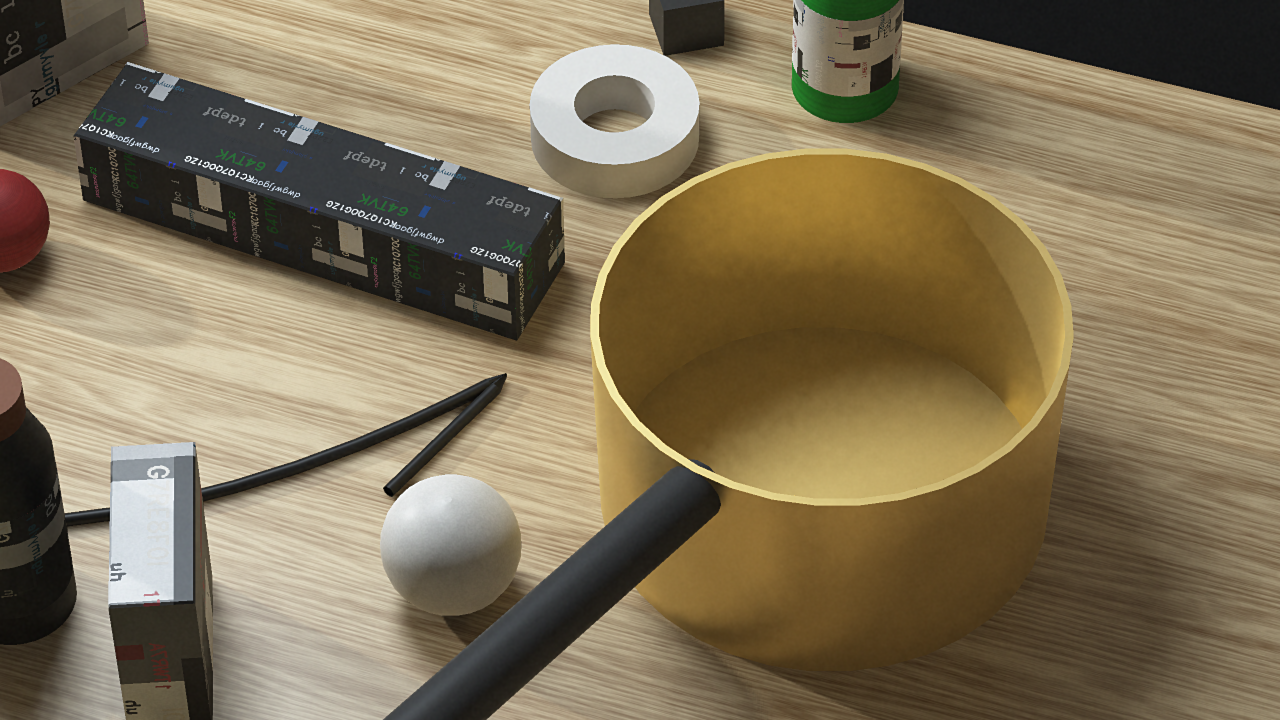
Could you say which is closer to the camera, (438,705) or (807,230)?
(438,705)

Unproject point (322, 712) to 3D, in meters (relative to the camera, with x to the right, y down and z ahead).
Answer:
(-0.112, 0.124, 1.511)

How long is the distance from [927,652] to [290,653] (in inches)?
8.94

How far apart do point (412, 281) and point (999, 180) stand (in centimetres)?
23.8

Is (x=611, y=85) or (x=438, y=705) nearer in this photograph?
(x=438, y=705)

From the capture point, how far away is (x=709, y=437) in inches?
62.58

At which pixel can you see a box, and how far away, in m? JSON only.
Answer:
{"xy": [160, 583], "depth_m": 1.451}

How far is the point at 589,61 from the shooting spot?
1701 millimetres

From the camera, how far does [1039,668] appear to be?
152.2 cm

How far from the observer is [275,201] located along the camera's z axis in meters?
1.63

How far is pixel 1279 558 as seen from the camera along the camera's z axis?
155.5 cm

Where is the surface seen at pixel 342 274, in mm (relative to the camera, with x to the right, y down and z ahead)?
(-114, -33, 1642)

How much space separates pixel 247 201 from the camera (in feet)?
5.36

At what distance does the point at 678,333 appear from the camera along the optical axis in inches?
62.94

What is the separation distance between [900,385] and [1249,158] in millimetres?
188

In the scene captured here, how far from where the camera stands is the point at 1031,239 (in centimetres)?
153.1

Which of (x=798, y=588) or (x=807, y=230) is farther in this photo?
(x=807, y=230)

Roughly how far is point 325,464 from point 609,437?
0.13m
